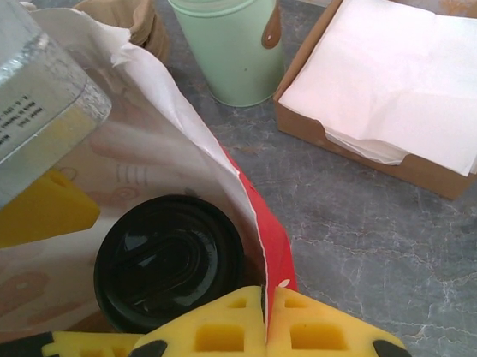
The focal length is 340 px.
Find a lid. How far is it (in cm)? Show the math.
Position in the image: (170, 257)
Edge pixels: (96, 292), (233, 224)
Size in the image = sqrt((233 - 96)**2 + (292 - 224)**2) = 153 px
Actual size ~ 8.3 cm
Depth = focal length * actual size / size in the image = 340 * 8.3 / 153 = 18.4 cm
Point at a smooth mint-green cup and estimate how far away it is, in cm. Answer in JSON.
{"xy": [231, 25], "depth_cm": 31.2}
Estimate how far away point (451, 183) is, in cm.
30.8
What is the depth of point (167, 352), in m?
0.061
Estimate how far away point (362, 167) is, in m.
0.364
